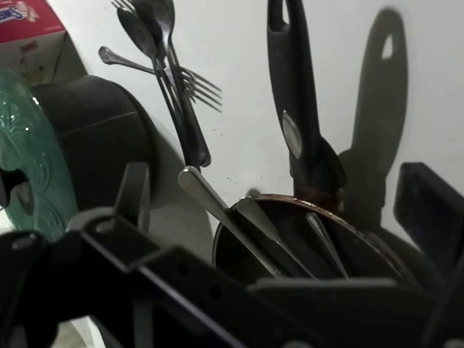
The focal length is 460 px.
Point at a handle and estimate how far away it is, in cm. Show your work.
Pixel: (318, 173)
Endpoints: (272, 88), (313, 77)
Size in the image = sqrt((313 - 272)^2 + (88 - 77)^2) = 42 px
Actual size: about 2.6 cm
Distance = focal length * actual size / size in the image = 460 * 2.6 / 42 = 28.5 cm
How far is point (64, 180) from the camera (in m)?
0.42
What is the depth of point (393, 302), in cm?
9.1
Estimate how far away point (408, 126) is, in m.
0.30
